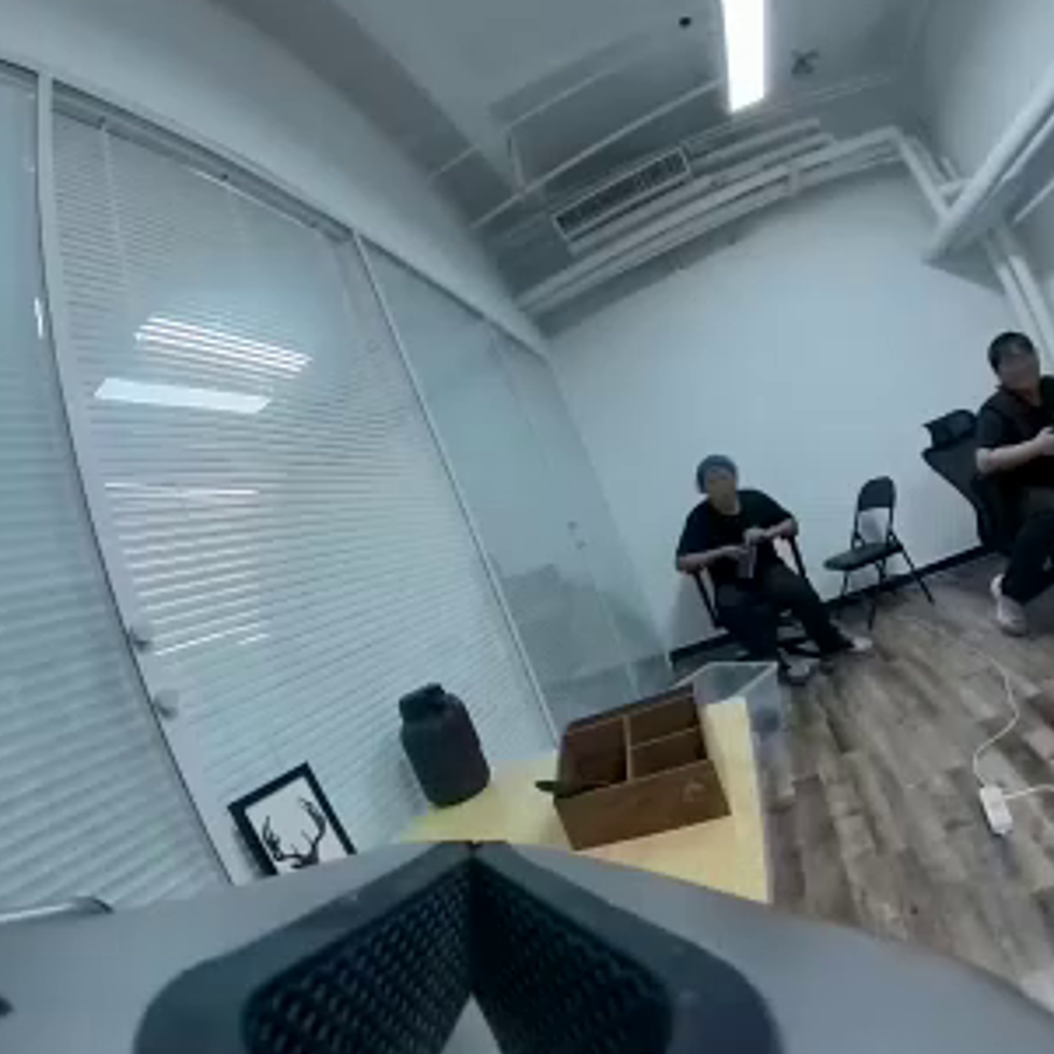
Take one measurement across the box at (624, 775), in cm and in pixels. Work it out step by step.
Real size ~ 18.7 cm
Edges: (556, 796), (704, 752)
Apparent size = sqrt((704 - 556)**2 + (796 - 752)**2) = 154 px
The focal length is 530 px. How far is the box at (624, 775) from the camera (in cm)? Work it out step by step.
Depth = focal length * real size / apparent size = 530 * 18.7 / 154 = 64.4 cm
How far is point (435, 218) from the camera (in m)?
2.412
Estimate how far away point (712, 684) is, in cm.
241.1
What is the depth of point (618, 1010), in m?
0.060
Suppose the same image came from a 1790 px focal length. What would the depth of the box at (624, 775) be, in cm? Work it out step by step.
Depth = focal length * real size / apparent size = 1790 * 18.7 / 154 = 217.4 cm
